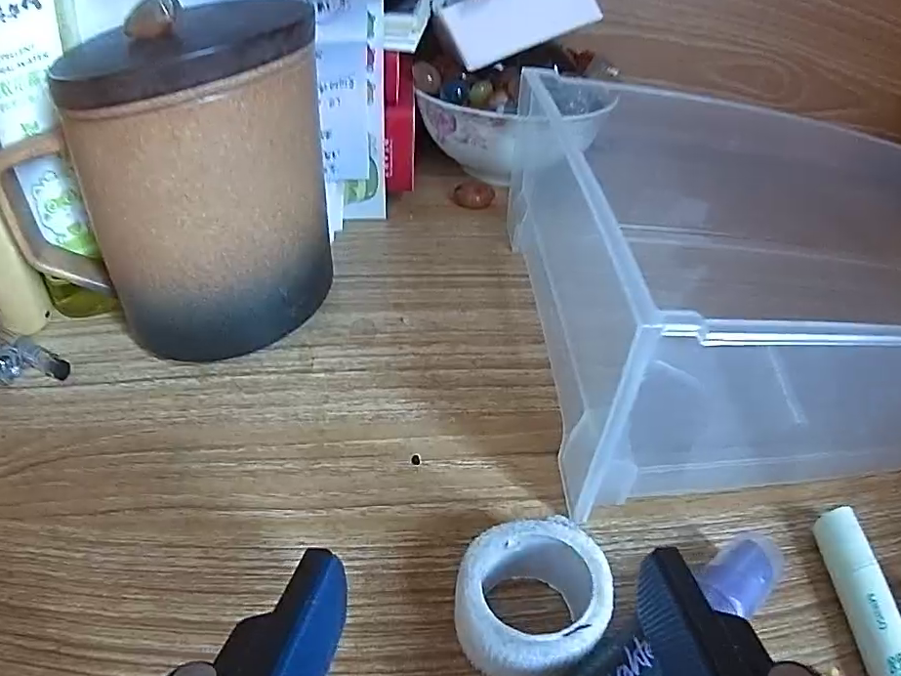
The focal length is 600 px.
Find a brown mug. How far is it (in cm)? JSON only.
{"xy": [187, 132], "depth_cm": 13.5}
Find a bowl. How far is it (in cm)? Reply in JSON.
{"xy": [474, 136], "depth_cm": 25.9}
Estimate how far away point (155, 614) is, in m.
0.142
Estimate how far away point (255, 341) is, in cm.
20.2
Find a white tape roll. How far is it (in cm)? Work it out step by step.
Pixel: (551, 551)
Opposite edges: (455, 609), (613, 596)
Apparent size = √((613 − 455)² + (609 − 596)²) = 159 px
Physical size ≈ 3.7 cm
Depth = focal length × physical size / apparent size = 600 × 3.7 / 159 = 14.0 cm
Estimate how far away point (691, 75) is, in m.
0.330
